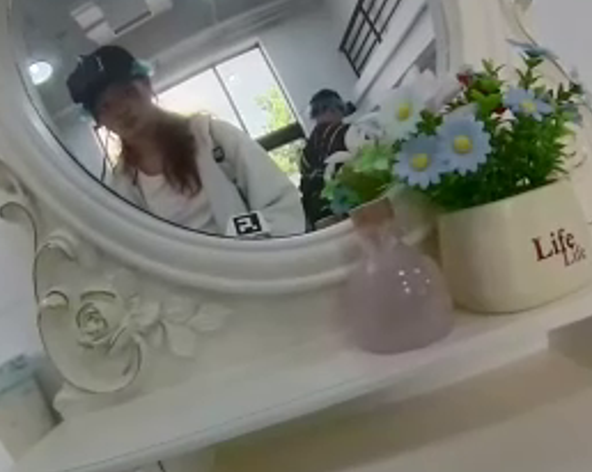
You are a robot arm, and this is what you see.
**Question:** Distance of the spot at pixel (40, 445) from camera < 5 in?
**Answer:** No

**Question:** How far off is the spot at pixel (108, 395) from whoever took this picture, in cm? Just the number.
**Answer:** 30.7

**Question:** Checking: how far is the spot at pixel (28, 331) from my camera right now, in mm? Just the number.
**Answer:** 331

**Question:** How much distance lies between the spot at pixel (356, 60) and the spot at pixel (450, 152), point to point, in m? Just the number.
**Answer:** 0.179

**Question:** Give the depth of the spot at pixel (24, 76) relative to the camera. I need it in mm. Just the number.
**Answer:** 320

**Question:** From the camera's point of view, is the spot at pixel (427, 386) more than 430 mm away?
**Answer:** No

